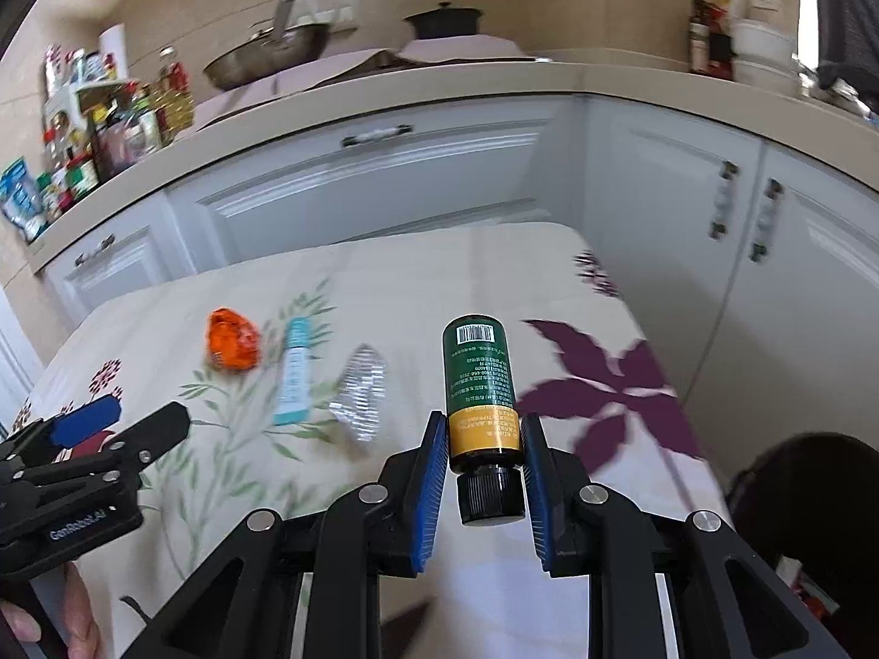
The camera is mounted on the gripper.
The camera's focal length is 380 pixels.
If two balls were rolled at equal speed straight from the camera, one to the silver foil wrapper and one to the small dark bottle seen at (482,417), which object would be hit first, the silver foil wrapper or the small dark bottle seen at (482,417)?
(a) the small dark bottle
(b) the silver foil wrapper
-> a
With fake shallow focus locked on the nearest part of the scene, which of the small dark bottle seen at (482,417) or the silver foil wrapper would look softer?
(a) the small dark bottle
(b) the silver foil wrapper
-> b
